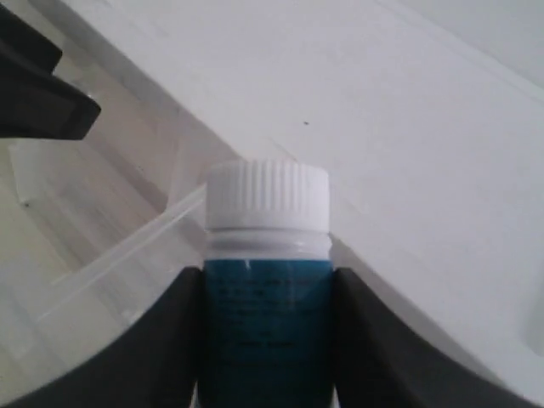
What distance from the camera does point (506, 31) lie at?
0.325 metres

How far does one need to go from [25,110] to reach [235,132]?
8.8cm

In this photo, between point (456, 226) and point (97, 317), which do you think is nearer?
point (456, 226)

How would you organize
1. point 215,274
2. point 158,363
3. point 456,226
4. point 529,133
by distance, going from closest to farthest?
point 158,363
point 215,274
point 456,226
point 529,133

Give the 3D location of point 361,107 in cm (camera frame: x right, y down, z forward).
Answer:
(4.8, -4.2, 22.2)

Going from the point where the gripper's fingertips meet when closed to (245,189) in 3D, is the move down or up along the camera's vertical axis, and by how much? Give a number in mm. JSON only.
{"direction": "up", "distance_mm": 31}

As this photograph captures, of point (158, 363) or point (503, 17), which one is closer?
point (158, 363)

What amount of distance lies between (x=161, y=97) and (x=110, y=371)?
0.452 feet

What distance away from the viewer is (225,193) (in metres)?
0.106

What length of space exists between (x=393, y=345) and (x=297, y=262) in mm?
28

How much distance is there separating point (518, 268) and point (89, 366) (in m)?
0.165

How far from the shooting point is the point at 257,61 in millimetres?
226

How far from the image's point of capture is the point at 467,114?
0.248m

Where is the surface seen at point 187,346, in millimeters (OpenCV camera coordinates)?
(-18, 35, 92)

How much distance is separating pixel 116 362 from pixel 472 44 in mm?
342

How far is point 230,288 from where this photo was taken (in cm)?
9.8

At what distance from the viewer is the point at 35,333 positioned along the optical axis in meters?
0.328

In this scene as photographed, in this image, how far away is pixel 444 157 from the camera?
0.696 feet

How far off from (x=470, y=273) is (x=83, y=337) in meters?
0.297

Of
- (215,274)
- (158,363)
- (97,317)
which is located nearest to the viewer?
(158,363)

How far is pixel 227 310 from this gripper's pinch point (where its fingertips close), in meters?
0.025

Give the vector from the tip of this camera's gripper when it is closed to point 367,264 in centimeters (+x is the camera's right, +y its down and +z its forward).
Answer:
(3.5, -0.4, 2.9)

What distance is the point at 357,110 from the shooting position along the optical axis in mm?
219

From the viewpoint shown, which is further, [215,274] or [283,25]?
[283,25]

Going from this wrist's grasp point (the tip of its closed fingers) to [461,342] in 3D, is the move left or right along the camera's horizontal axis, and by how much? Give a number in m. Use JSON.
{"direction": "right", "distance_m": 0.063}

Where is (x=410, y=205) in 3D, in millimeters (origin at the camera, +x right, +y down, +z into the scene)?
(60, 8, 182)

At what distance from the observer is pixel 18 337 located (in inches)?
12.70
